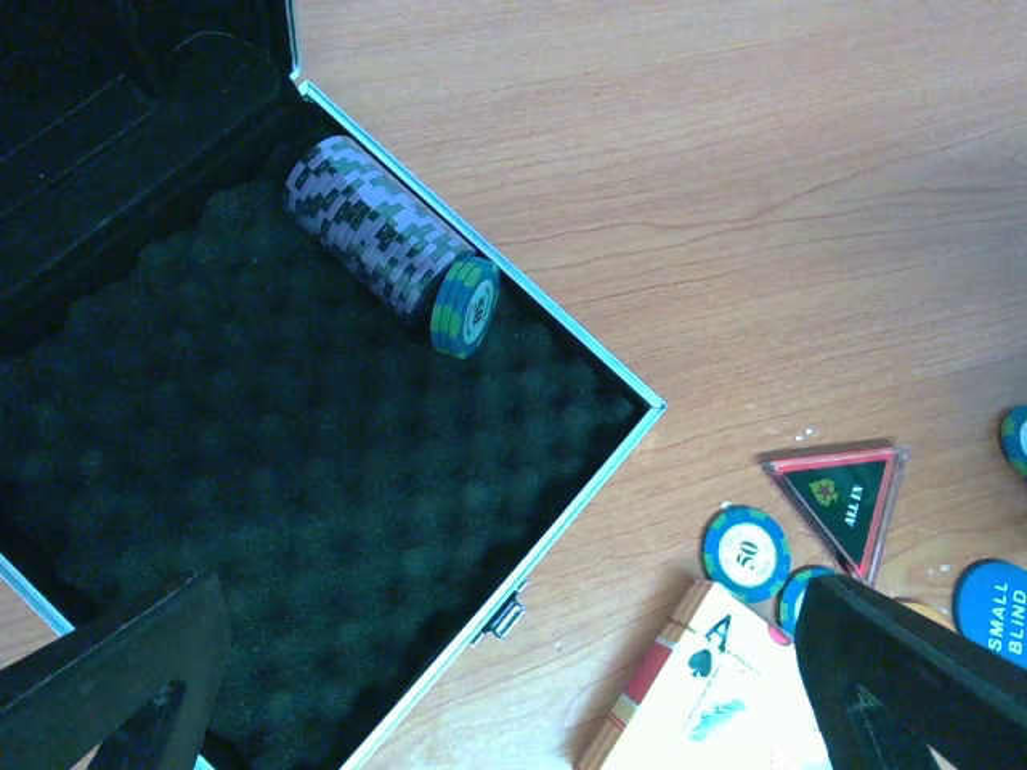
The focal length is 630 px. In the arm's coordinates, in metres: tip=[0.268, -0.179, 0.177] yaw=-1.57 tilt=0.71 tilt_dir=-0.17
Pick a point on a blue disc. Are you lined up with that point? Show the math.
Blue disc: pixel (746, 557)
Spot straight below the gripper: (456, 581)
Error right in the picture ≈ 0.126 m
Error up in the picture ≈ 0.009 m
Picture right, in the arm's axes = (cos(yaw), sin(yaw)) = (cos(-1.57), sin(-1.57)) = (0.001, -1.000)
Picture up, in the arm's axes = (-sin(yaw), cos(yaw)) = (1.000, 0.001)
Move = error right × picture right + error up × picture up = 0.126 × (0.001, -1.000) + 0.009 × (1.000, 0.001) = (0.009, -0.126) m
New position = tip + move = (0.268, -0.179) + (0.009, -0.126) = (0.277, -0.305) m
Length of the move = √(0.009² + (-0.126)²) = 0.126 m
Lined up (within 0.02 m)? 0.126 ≥ 0.02, so no
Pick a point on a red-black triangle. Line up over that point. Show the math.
Red-black triangle: pixel (843, 488)
Spot straight below the gripper: (456, 581)
Error right in the picture ≈ 0.175 m
Error up in the picture ≈ 0.039 m
Picture right, in the arm's axes = (cos(yaw), sin(yaw)) = (cos(-1.57), sin(-1.57)) = (0.001, -1.000)
Picture up, in the arm's axes = (-sin(yaw), cos(yaw)) = (1.000, 0.001)
Move = error right × picture right + error up × picture up = 0.175 × (0.001, -1.000) + 0.039 × (1.000, 0.001) = (0.039, -0.175) m
New position = tip + move = (0.268, -0.179) + (0.039, -0.175) = (0.307, -0.354) m
Length of the move = √(0.039² + (-0.175)²) = 0.179 m
Lined up to begin with (within 0.02 m)? 0.179 ≥ 0.02, so no
